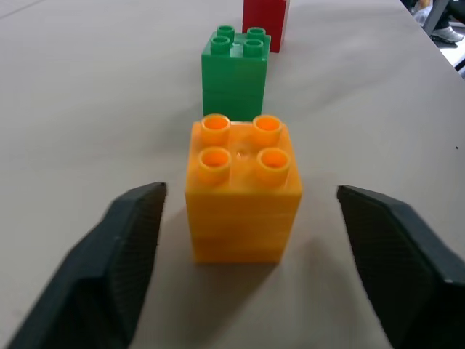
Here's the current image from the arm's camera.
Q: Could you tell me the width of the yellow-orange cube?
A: about 1.3 inches
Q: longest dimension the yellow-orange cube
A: about 1.9 inches
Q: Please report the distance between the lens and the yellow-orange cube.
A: about 3.1 inches
